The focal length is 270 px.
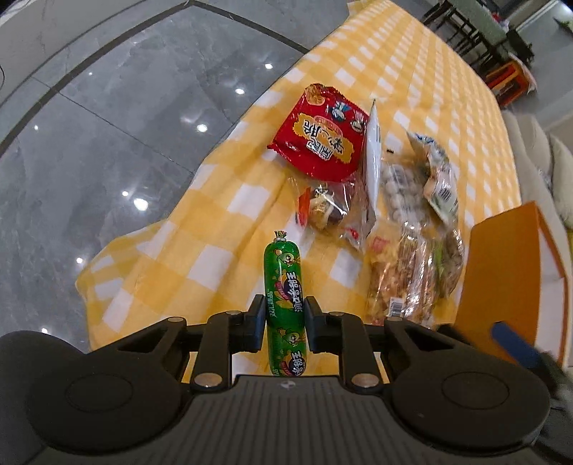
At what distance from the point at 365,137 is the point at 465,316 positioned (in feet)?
0.776

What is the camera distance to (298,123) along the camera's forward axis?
8.76 inches

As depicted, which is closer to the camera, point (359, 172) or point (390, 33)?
point (359, 172)

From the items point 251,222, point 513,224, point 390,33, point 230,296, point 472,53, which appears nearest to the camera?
point 230,296

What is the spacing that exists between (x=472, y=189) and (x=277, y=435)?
0.460 m

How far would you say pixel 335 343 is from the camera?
0.322 ft

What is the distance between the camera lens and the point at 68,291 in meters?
0.447

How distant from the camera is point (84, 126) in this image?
1.757 feet

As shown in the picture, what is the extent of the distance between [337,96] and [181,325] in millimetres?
263

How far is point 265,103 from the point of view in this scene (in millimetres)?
254

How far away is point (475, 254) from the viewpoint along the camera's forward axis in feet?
0.972

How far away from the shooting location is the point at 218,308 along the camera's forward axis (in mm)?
181

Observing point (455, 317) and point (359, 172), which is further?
point (455, 317)

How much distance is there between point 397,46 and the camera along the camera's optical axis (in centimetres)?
43.2

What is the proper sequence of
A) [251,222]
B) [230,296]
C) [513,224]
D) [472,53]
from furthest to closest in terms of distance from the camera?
1. [472,53]
2. [513,224]
3. [251,222]
4. [230,296]

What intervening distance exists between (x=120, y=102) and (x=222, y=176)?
67.3 cm

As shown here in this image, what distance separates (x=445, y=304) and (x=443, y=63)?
2.205ft

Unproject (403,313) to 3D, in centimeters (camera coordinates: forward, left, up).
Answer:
(21.0, -10.0, -6.5)

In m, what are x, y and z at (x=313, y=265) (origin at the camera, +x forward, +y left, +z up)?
(0.220, -0.021, -0.022)

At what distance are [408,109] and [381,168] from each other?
169mm

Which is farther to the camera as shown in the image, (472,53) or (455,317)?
(472,53)

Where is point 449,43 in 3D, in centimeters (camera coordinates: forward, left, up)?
(217.5, -202.0, 244.2)

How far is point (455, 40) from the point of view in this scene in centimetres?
233.6
